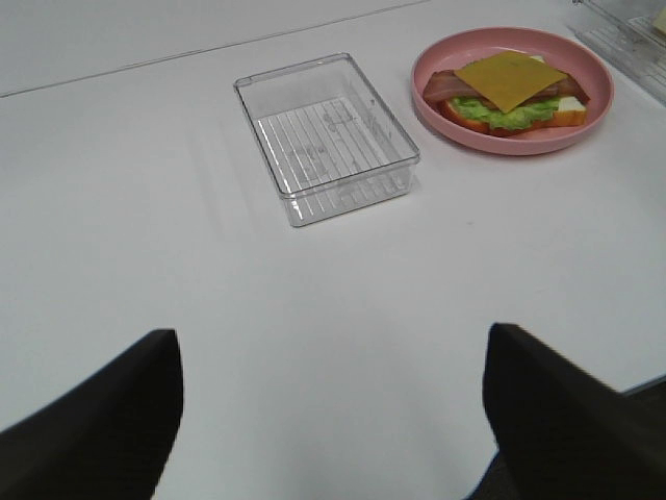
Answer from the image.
how big is the sandwich lengthwise
~15.7 cm.
What is the distance between the camera and the bread slice?
~52.5 cm.
